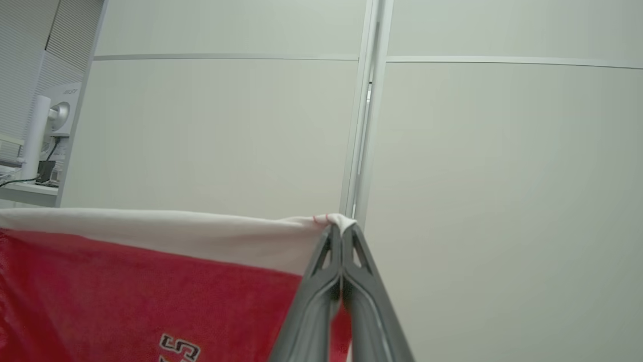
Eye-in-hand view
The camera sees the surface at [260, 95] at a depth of 76 centimetres.
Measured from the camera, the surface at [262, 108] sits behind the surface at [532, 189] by 14 centimetres.
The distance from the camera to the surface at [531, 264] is 60 centimetres.
